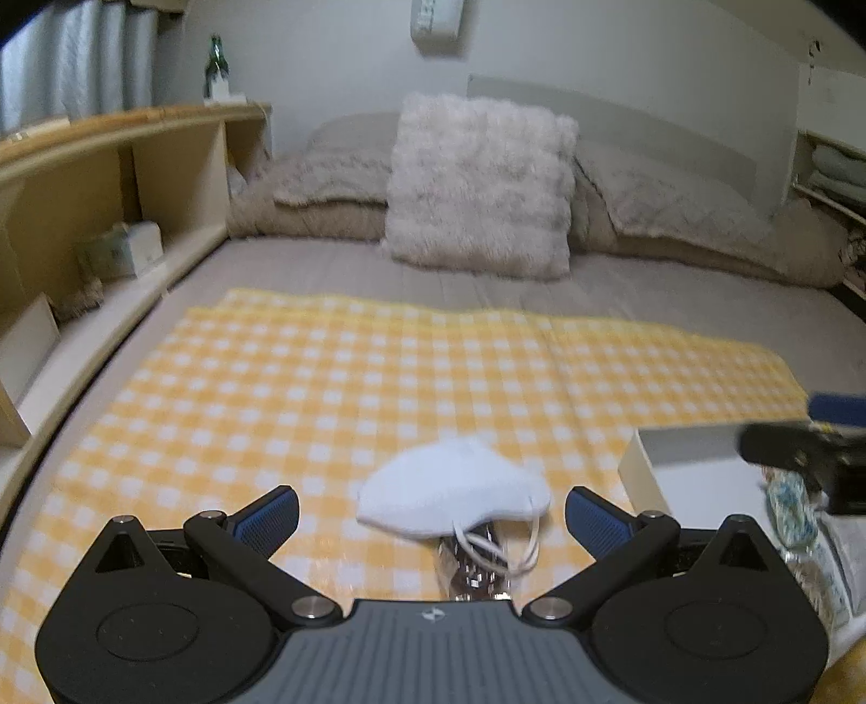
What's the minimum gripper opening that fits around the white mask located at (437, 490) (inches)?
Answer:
Approx. 5.4 inches.
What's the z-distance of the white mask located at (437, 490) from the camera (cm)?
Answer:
Approx. 30.3 centimeters.
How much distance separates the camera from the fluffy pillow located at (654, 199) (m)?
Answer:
Approx. 0.797 meters.
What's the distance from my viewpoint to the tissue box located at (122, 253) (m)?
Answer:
Approx. 0.510 meters.
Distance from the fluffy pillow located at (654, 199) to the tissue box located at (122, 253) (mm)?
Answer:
Approx. 1140 millimeters.
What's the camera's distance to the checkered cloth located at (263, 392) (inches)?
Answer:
Approx. 15.6 inches.
